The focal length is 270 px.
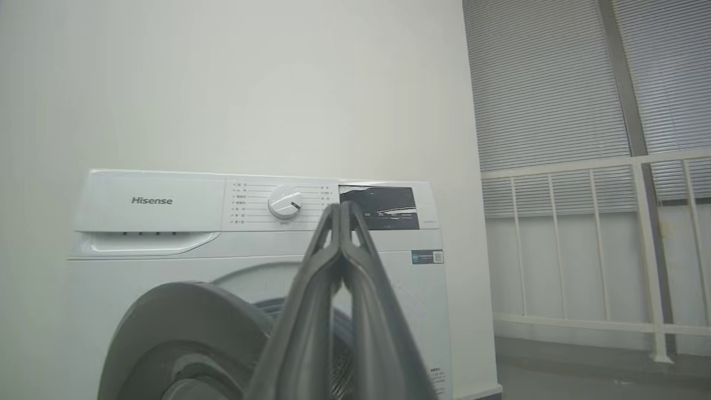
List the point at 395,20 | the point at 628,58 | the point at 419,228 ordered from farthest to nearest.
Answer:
the point at 628,58, the point at 395,20, the point at 419,228

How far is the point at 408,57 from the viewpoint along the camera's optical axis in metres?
1.320

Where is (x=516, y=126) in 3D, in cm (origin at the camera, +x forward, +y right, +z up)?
(191.5, 115.1, 45.8)

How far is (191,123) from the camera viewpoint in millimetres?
936

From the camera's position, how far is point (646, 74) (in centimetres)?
161.0

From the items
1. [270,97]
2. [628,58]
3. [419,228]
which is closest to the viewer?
[419,228]

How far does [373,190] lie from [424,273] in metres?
0.180

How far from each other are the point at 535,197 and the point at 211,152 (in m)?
1.906

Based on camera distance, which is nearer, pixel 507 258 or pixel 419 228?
pixel 419 228

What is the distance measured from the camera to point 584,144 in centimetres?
178.9

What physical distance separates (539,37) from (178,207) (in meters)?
2.420

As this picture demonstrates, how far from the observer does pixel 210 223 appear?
0.424m

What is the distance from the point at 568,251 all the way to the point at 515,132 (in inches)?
33.68

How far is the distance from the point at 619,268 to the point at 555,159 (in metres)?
0.773

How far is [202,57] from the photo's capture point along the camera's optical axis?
100.5 cm

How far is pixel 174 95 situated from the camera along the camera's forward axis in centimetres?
94.0

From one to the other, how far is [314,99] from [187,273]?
898 millimetres

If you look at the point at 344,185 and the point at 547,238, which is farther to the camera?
the point at 547,238

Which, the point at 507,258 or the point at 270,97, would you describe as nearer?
the point at 270,97

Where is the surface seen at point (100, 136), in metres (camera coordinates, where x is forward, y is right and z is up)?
(0.809, -0.778, 0.168)

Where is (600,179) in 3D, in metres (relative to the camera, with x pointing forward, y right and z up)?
(1.653, 1.535, 0.070)

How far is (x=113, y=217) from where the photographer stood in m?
0.386

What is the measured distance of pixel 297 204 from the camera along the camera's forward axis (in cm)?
46.1
